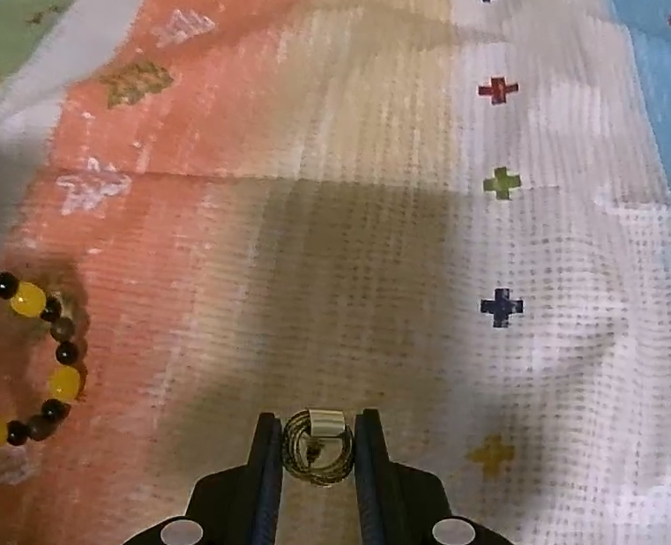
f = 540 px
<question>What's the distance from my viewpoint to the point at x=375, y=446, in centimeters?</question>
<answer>10.3 cm</answer>
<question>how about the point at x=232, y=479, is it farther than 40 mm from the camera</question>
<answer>yes</answer>
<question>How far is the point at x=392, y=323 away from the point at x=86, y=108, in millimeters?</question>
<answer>204 mm</answer>
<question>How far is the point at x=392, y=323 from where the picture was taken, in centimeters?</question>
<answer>20.0 cm</answer>
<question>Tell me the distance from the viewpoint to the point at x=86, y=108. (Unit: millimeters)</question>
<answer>268 mm</answer>
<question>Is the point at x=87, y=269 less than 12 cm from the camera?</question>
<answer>no</answer>
